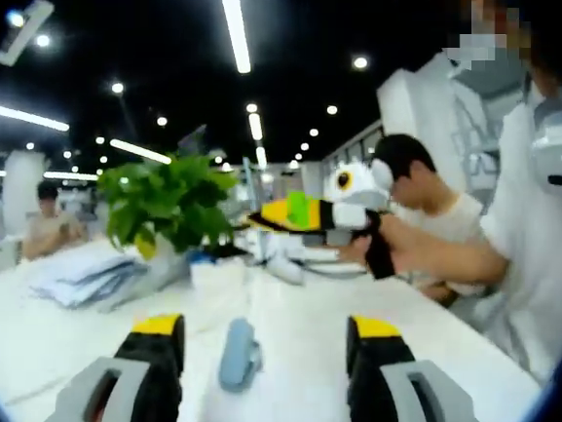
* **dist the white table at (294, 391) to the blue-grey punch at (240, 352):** 2.4 inches
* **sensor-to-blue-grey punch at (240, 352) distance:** 5.3 inches
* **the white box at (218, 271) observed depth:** 14.2 inches
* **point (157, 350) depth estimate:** 2.4 inches
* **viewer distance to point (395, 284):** 13.1 inches
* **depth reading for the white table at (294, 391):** 5.0 inches
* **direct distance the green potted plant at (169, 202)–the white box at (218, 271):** 6.1 inches
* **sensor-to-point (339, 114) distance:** 160.6 inches
